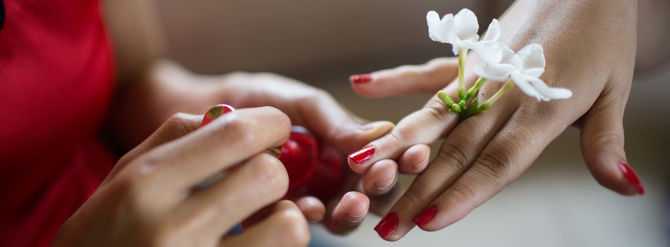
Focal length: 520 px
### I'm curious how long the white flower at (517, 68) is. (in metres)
Around 0.047 m.

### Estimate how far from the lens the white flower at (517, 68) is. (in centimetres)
Around 22.4 cm.

